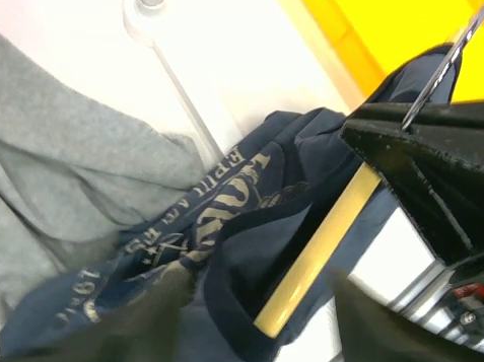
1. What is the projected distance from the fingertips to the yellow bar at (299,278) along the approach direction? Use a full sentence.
The approach depth from the fingertips to the yellow bar at (299,278) is about 1.6 centimetres.
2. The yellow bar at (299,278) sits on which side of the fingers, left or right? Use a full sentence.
To bring the tool in line with the yellow bar at (299,278), nudge it right.
